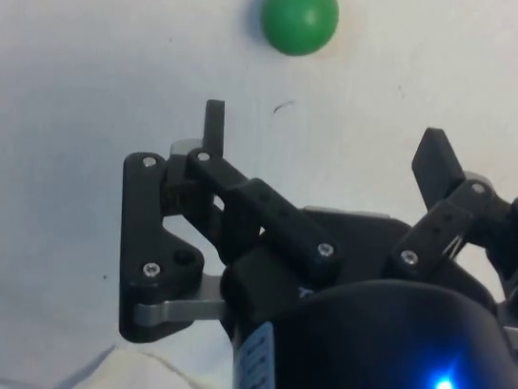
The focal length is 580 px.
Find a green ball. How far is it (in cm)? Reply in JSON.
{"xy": [299, 17], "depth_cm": 31.1}
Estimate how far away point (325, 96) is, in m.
0.384
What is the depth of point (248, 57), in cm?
36.8
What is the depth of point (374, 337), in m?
0.110
